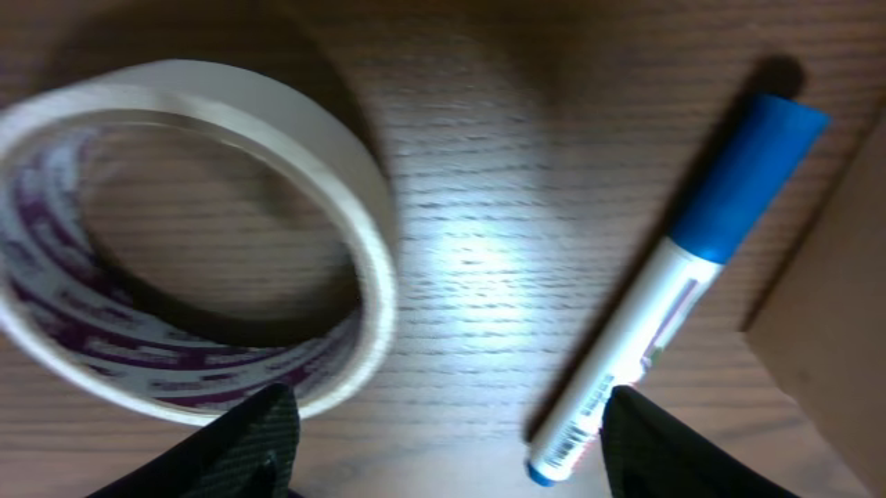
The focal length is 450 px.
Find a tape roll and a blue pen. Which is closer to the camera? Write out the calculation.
Tape roll: pixel (173, 375), depth ≈ 12.2 cm
Blue pen: pixel (782, 125), depth ≈ 9.5 cm
Compare the depths: 9.5 < 12.2
Closer: blue pen
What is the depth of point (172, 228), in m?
0.116
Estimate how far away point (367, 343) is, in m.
0.107
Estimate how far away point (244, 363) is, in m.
0.132
